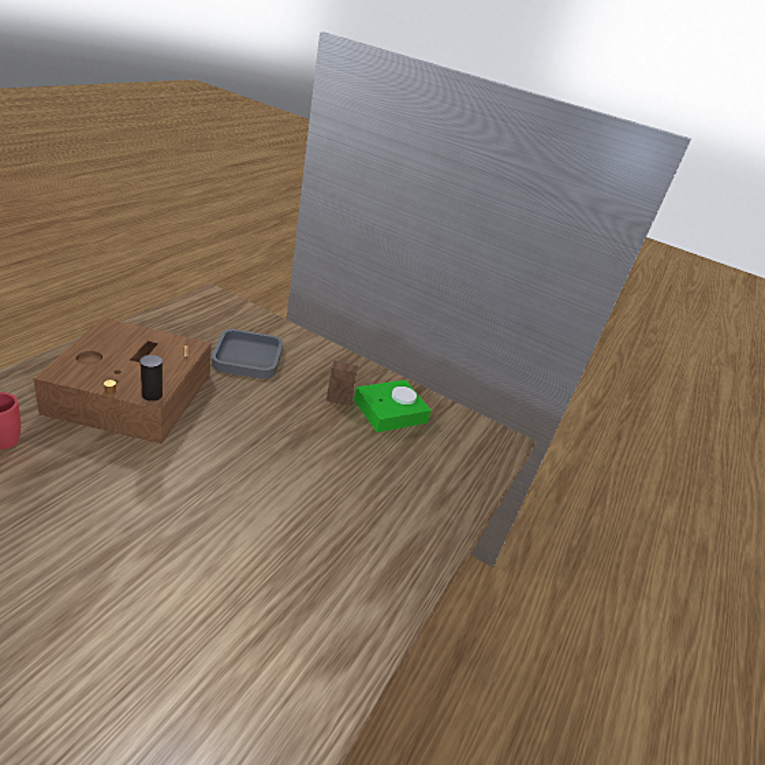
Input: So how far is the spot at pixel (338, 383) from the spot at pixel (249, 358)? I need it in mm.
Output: 203
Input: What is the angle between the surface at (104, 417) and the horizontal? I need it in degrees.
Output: 90
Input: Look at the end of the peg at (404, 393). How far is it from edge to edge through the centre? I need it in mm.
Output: 46
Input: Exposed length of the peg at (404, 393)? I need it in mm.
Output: 7
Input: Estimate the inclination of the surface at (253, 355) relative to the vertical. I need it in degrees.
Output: 90
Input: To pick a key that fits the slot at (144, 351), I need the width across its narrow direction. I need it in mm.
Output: 20
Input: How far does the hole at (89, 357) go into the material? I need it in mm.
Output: 8
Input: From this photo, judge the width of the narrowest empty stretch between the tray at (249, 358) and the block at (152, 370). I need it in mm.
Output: 19
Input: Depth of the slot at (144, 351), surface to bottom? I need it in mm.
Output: 23
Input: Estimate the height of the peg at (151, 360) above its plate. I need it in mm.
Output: 64
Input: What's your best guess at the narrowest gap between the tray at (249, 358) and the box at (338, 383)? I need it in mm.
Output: 111
